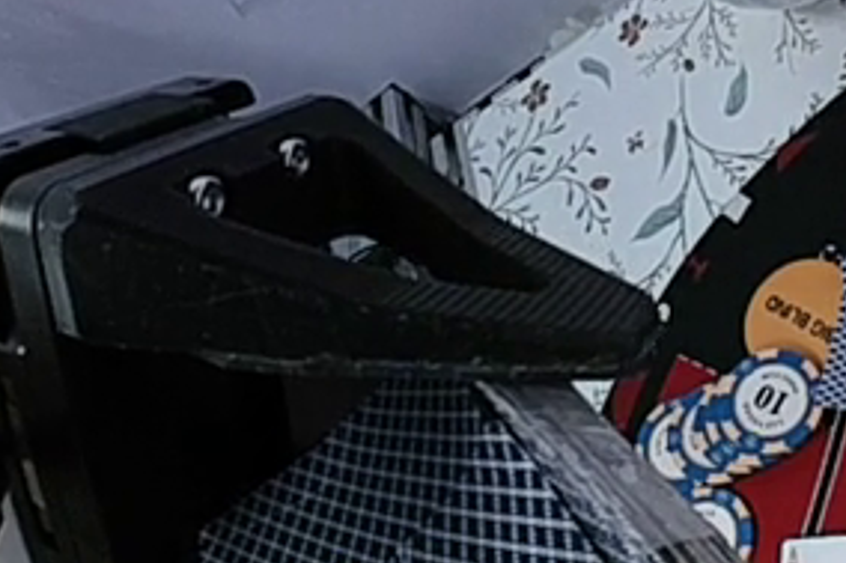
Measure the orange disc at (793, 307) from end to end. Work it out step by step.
Actual span: about 3.5 cm
Edge pixels: (785, 348), (804, 261)
Apparent span = sqrt((804 - 785)^2 + (348 - 261)^2) = 89 px
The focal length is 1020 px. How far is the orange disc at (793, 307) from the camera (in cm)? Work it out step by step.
Depth = focal length * actual span / apparent span = 1020 * 3.5 / 89 = 40.1 cm
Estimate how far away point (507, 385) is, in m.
0.124
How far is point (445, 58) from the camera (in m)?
0.615
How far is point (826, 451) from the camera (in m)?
0.343
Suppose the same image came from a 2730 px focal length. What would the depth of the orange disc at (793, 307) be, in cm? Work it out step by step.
Depth = focal length * actual span / apparent span = 2730 * 3.5 / 89 = 107.4 cm
